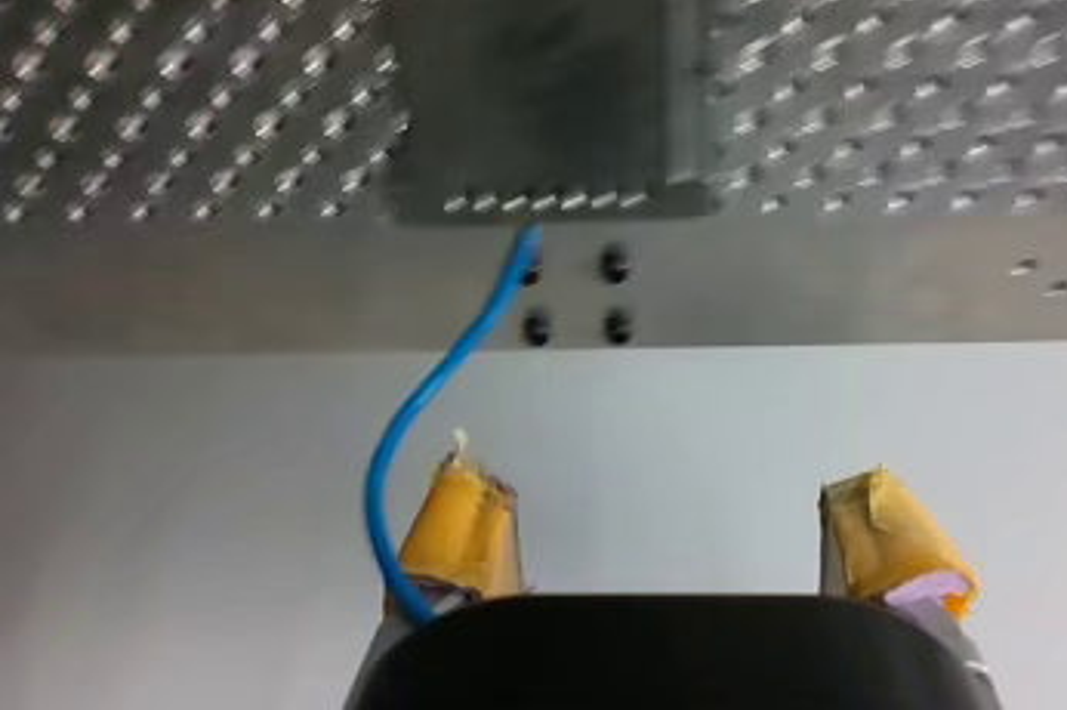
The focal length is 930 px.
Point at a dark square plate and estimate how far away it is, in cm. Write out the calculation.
Location: (541, 109)
Edges: (402, 101), (701, 92)
Size in pixels = √((701 - 402)² + (101 - 92)²) = 299 px
True size ≈ 8.6 cm
Depth = focal length × true size / size in pixels = 930 × 8.6 / 299 = 26.7 cm
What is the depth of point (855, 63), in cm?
25.9
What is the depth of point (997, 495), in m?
0.427
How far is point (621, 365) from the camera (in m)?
0.356
